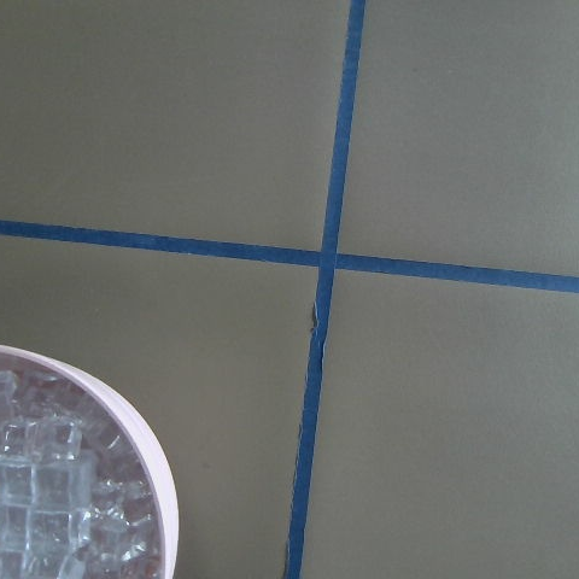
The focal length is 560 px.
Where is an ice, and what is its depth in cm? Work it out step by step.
Pixel: (12, 471)
Edge pixels: (13, 456), (13, 504)
Size in pixels = 504 - 456 = 48 px
True size ≈ 2.5 cm
Distance = focal length * true size / size in pixels = 560 * 2.5 / 48 = 29.2 cm
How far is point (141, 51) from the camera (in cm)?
38.4
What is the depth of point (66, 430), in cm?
31.3
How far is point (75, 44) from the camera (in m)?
0.387
